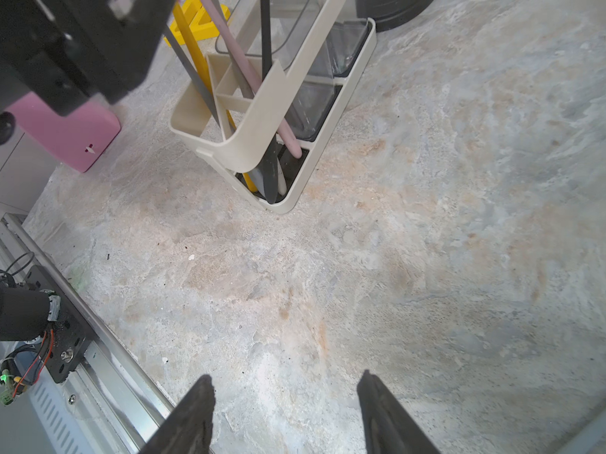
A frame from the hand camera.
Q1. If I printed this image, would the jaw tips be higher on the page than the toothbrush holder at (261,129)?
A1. No.

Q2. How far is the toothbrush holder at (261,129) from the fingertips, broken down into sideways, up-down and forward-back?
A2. To get to the toothbrush holder at (261,129): 21 mm to the left, 72 mm up and 146 mm forward.

